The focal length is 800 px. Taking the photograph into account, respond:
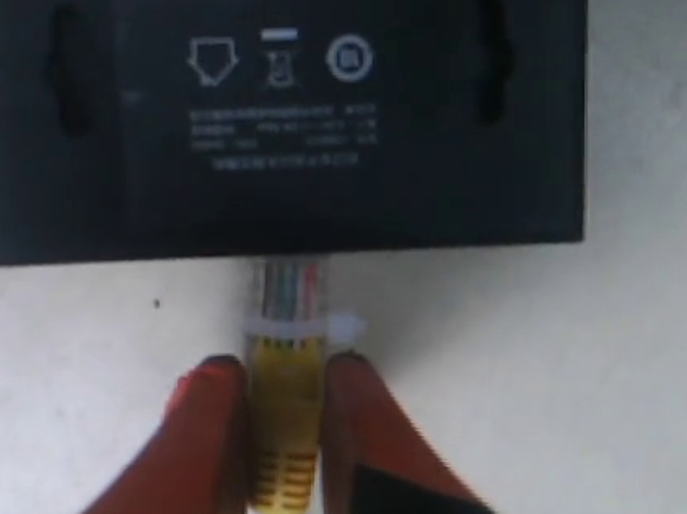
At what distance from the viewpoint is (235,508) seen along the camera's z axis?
0.101 m

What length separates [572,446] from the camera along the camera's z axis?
14.6 centimetres

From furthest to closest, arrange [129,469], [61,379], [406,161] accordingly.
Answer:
[61,379] > [406,161] > [129,469]

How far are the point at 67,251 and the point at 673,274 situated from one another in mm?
100

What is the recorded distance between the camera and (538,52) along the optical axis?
0.107m

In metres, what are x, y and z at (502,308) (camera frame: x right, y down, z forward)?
(0.027, 0.009, 0.140)

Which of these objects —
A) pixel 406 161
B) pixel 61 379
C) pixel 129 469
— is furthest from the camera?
pixel 61 379

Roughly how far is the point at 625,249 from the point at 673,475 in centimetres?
4.1

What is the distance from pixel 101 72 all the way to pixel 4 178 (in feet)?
0.062

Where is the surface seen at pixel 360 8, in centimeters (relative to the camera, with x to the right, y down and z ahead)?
(0.2, -3.2, 10.3)

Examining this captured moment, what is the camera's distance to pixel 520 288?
0.139 metres

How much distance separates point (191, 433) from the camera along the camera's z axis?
92mm

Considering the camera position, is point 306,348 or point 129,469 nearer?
point 129,469

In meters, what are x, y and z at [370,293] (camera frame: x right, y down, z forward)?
(0.004, 0.006, 0.136)

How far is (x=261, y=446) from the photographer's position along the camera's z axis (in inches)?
4.60

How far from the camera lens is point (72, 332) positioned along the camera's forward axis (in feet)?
0.427

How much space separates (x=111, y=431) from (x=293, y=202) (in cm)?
5.6

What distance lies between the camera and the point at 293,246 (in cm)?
10.8

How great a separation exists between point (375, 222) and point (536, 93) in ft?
0.090

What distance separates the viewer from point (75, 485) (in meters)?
0.135

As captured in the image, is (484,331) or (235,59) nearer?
(235,59)

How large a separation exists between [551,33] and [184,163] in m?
0.051

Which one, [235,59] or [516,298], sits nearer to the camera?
[235,59]
